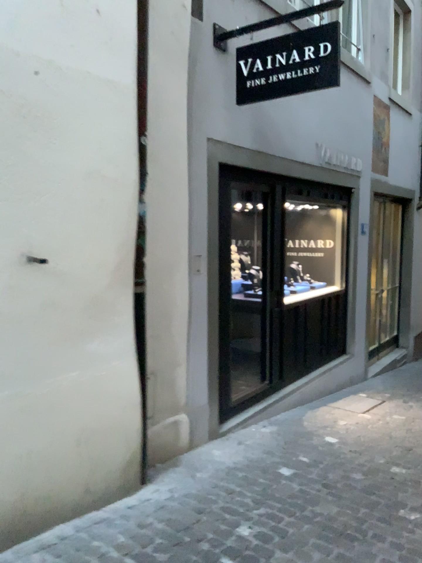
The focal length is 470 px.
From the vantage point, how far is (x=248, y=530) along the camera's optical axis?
2.35 m

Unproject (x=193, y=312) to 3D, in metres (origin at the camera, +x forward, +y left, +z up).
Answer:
(3.38, 0.12, -0.27)

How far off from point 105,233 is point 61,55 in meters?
0.80

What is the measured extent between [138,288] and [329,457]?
197 cm

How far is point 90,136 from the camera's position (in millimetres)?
2180

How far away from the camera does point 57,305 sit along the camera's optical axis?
2115mm

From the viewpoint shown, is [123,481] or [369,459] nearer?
[123,481]

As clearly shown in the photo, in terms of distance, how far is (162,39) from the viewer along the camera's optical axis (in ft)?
9.32

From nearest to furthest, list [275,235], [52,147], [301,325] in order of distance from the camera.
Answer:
1. [52,147]
2. [275,235]
3. [301,325]

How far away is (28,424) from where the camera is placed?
204cm

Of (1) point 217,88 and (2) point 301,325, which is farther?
(2) point 301,325

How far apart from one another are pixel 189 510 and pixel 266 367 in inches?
83.5

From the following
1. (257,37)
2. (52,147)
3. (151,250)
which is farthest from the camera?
(257,37)

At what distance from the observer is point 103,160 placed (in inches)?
88.7

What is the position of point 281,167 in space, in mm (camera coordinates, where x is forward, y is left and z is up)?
(4258, -645, 979)

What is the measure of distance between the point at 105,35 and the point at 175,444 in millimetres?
2537

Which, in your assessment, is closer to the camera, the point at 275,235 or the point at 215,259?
the point at 215,259

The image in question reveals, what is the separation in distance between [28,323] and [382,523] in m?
2.15

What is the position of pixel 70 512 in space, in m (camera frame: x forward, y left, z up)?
(2.28, 0.68, -1.15)

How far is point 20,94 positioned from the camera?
188 centimetres

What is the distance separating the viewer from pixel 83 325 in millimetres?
2254

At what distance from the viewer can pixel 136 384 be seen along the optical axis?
8.54 ft

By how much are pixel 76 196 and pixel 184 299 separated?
1.30 meters
